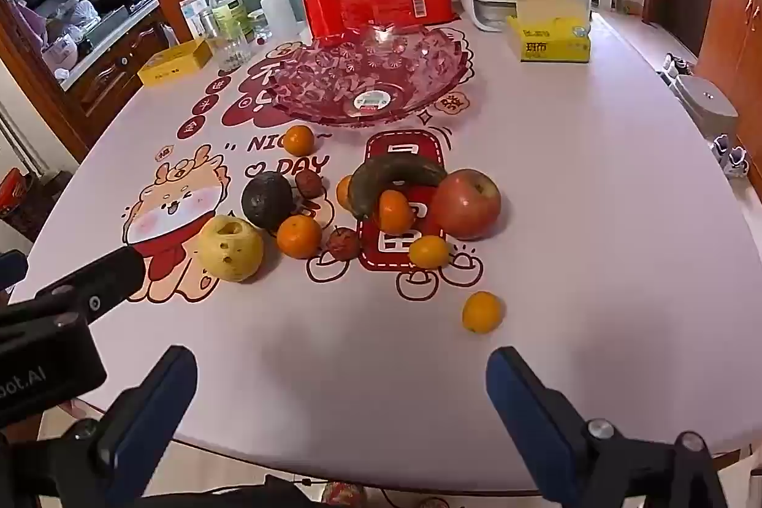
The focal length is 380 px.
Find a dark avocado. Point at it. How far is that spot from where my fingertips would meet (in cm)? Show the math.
Where the fingertips would meet: at (344, 346), depth ≈ 12.9 cm
Dark avocado: at (268, 200), depth ≈ 38.6 cm
Ahead = object depth - fingertip depth = 38.6 - 12.9 = 25.7 cm
Right of the fingertips ≈ -7.8 cm
Down from the fingertips ≈ -8.2 cm
Straight-line distance = sqrt(ahead^2 + right^2 + down^2) = sqrt(25.7^2 + (-7.8)^2 + (-8.2)^2) = 28.1 cm
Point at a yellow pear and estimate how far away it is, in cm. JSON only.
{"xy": [229, 249], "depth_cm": 34.7}
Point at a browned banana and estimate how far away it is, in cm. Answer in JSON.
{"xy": [389, 177], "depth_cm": 36.8}
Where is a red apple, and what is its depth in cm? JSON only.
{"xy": [466, 203], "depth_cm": 32.1}
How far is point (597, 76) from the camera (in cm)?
46.6
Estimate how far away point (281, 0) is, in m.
0.67
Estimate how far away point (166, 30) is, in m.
1.74
